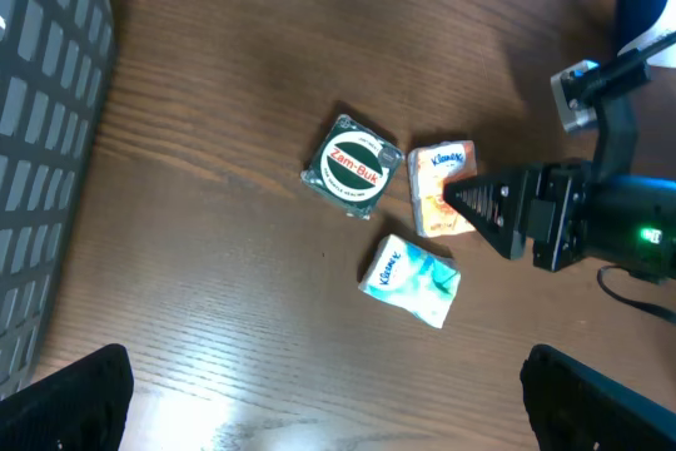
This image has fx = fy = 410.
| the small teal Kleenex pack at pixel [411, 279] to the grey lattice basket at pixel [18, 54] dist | 0.277 m |
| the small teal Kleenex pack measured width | 0.048 m |
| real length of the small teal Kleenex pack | 0.072 m |
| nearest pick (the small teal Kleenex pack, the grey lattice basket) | the grey lattice basket |
